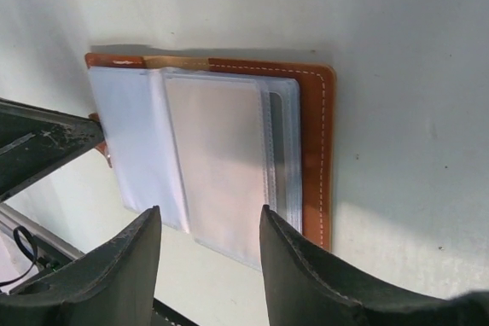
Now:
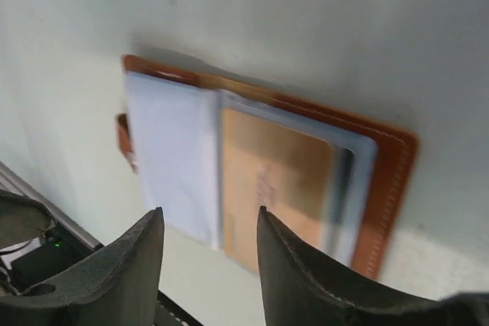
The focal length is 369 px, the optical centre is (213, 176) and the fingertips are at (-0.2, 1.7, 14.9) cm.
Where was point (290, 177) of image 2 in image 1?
[231, 136]
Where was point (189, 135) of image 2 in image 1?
[146, 116]
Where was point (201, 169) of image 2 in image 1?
[160, 149]
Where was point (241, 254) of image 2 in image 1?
[208, 232]
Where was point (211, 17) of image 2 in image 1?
[147, 1]
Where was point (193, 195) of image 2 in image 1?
[159, 179]
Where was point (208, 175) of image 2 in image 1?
[167, 154]
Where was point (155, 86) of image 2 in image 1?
[113, 76]
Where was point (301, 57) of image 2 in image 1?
[224, 18]
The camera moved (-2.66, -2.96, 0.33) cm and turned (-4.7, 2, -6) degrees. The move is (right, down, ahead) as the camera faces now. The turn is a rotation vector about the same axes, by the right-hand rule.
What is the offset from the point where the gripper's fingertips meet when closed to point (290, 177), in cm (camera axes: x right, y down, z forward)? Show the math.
Same point in image 1: (231, 136)
Lens distortion: small
With the camera's turn undone = (231, 136) rotated by (4.7, -2, 6) degrees = (224, 107)
Parallax in y = 107 - 177 = -70 px
Pixels from centre = 107 - 176 = -69 px
Depth = (focal length × move down - pixels from centre × move ahead) / parallax = (369 × (-2.96) - (-69) × 0.33) / (-70) = (-1092.24 - (-22.77)) / (-70) = -1069.47 / (-70) = 15.3 cm
Right of the camera = (x - centre x) × depth / focal length = (290 - 213) × 15.3 / 369 = 3.2 cm
Down from the camera = (y - centre y) × depth / focal length = (177 - 176) × 15.3 / 369 = 0.0 cm
Offset = (right, down, depth) - fingertips = (3.2, 0.0, 15.3) - (-0.2, 1.7, 14.9) = (3.4, -1.7, 0.4) cm
Between the fingers? maybe
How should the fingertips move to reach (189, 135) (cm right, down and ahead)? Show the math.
Same point in image 1: (146, 116)
Lens distortion: small
With the camera's turn undone = (146, 116) rotated by (4.7, -2, 6) degrees = (140, 76)
Parallax in y = 76 - 135 = -59 px
Pixels from centre = 76 - 176 = -100 px
Depth = (focal length × move down - pixels from centre × move ahead) / parallax = (369 × (-2.96) - (-100) × 0.33) / (-59) = (-1092.24 - (-33)) / (-59) = -1059.24 / (-59) = 18.0 cm
Right of the camera = (x - centre x) × depth / focal length = (189 - 213) × 18.0 / 369 = -1.2 cm
Down from the camera = (y - centre y) × depth / focal length = (135 - 176) × 18.0 / 369 = -2.0 cm
Offset = (right, down, depth) - fingertips = (-1.2, -2.0, 18.0) - (-0.2, 1.7, 14.9) = (-1.0, -3.7, 3.1) cm
Between the fingers? no
